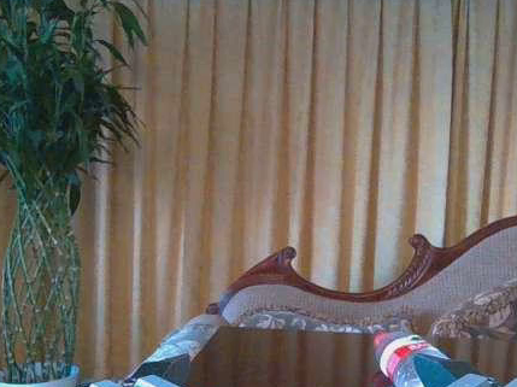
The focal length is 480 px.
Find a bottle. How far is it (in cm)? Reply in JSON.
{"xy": [395, 346], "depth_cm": 61.1}
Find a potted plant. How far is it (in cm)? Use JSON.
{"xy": [42, 107], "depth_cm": 182.7}
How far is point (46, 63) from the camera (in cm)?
179.6
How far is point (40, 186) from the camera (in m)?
1.905
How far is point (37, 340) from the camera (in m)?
2.090
